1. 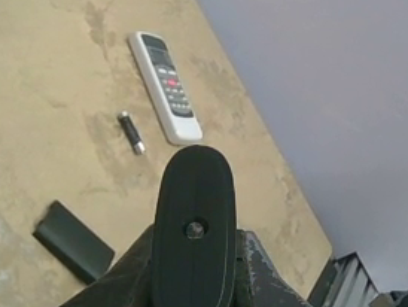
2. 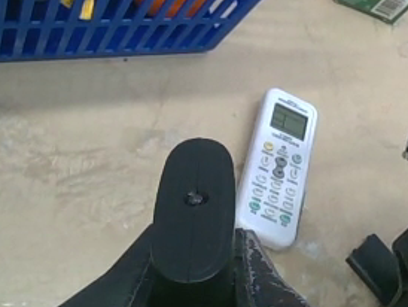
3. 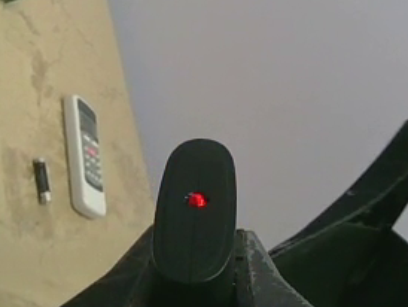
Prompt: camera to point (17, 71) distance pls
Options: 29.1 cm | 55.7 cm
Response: 55.7 cm

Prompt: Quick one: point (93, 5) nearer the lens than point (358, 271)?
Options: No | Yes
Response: No

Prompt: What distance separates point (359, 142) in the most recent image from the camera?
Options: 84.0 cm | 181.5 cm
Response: 84.0 cm

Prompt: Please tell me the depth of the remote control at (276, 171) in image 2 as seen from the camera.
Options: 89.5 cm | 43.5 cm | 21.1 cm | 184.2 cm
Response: 43.5 cm

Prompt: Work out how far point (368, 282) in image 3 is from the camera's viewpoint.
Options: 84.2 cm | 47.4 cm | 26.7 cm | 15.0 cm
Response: 26.7 cm

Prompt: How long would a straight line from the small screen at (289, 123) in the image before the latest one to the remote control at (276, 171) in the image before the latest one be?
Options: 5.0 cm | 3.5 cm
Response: 5.0 cm

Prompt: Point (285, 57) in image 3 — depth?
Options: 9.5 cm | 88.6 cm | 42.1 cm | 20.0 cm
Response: 88.6 cm

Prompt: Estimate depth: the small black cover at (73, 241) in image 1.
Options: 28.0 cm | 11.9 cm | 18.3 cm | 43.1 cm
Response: 43.1 cm

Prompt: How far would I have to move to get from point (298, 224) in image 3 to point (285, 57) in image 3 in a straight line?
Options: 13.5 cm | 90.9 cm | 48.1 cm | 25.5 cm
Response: 25.5 cm

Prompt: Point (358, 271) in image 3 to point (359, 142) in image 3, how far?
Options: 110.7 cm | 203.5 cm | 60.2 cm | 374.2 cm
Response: 60.2 cm

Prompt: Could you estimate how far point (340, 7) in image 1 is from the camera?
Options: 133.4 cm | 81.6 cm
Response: 81.6 cm

